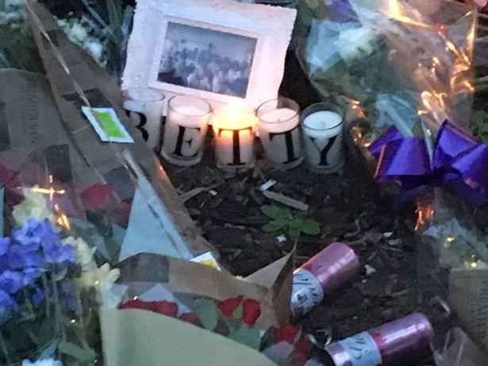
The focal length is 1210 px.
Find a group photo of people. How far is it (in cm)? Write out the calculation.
Location: (206, 59)
Edge pixels: (163, 51), (251, 68)
Size in pixels = √((251 − 163)² + (68 − 51)²) = 90 px
True size ≈ 12.0 cm
Depth = focal length × true size / size in pixels = 1210 × 12.0 / 90 = 161.3 cm
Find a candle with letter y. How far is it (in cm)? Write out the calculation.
Location: (324, 137)
Edge pixels: (321, 103), (326, 173)
Size in pixels = √((326 − 321)² + (173 − 103)²) = 70 px
True size ≈ 8.9 cm
Depth = focal length × true size / size in pixels = 1210 × 8.9 / 70 = 153.8 cm
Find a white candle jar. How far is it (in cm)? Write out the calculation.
Location: (281, 132)
Edge pixels: (275, 99), (286, 169)
Size in pixels = √((286 − 275)² + (169 − 99)²) = 71 px
True size ≈ 9.0 cm
Depth = focal length × true size / size in pixels = 1210 × 9.0 / 71 = 153.4 cm
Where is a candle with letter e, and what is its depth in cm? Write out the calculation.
Location: (185, 130)
Edge pixels: (179, 164), (190, 96)
Size in pixels = √((190 − 179)² + (164 − 96)²) = 69 px
True size ≈ 8.9 cm
Depth = focal length × true size / size in pixels = 1210 × 8.9 / 69 = 156.1 cm
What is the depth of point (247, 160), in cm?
155.7
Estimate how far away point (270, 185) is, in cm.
153.0
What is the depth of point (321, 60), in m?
1.551
